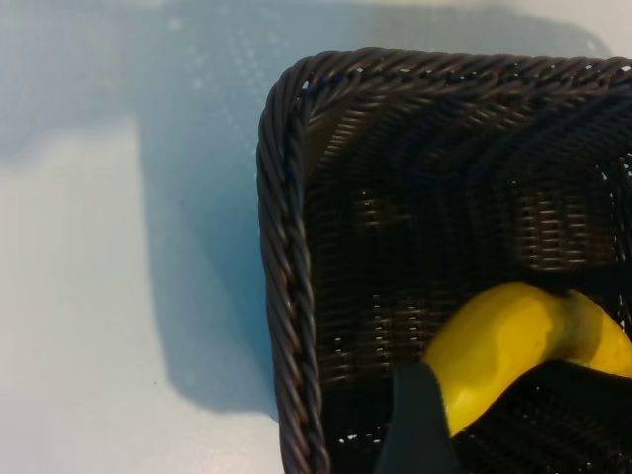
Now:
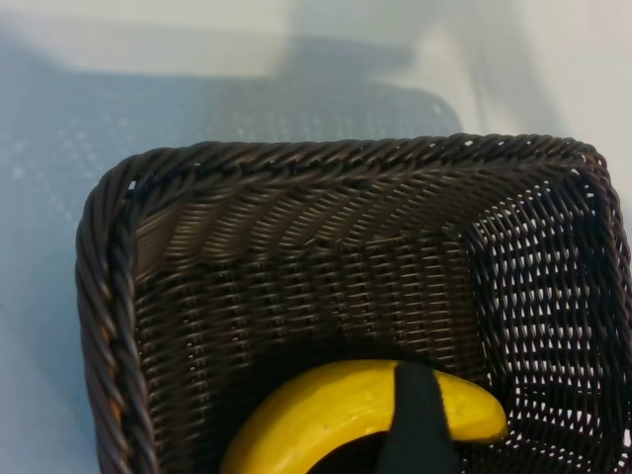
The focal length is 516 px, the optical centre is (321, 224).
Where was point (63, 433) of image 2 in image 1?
[225, 315]
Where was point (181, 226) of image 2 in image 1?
[336, 135]
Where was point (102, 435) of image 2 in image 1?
[273, 297]
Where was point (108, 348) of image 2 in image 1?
[280, 224]
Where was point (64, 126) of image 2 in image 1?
[237, 46]
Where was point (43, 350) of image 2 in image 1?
[212, 242]
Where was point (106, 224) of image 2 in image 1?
[283, 115]
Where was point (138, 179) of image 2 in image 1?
[311, 80]
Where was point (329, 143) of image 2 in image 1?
[485, 57]
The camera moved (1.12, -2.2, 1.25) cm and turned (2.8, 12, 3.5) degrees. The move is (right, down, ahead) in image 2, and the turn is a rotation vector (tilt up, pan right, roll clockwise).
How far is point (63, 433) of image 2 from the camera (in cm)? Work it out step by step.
In image 1: (225, 315)
Lens distortion: small
Corrected for the turn = (225, 315) rotated by (-2.8, -12, -3.5) degrees = (112, 358)
Parallax in y = 358 - 433 = -75 px
Pixels from centre = 358 - 224 = 134 px
Depth = (focal length * move down - pixels from centre * move ahead) / parallax = (516 * (-2.2) - 134 * 1.25) / (-75) = (-1135.2 - 167.5) / (-75) = -1302.7 / (-75) = 17.4 cm
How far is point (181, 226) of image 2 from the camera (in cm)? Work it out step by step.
In image 1: (336, 135)
Lens distortion: small
Corrected for the turn = (336, 135) rotated by (-2.8, -12, -3.5) degrees = (222, 162)
Parallax in y = 162 - 226 = -64 px
Pixels from centre = 162 - 224 = -62 px
Depth = (focal length * move down - pixels from centre * move ahead) / parallax = (516 * (-2.2) - (-62) * 1.25) / (-64) = (-1135.2 - (-77.5)) / (-64) = -1057.7 / (-64) = 16.5 cm
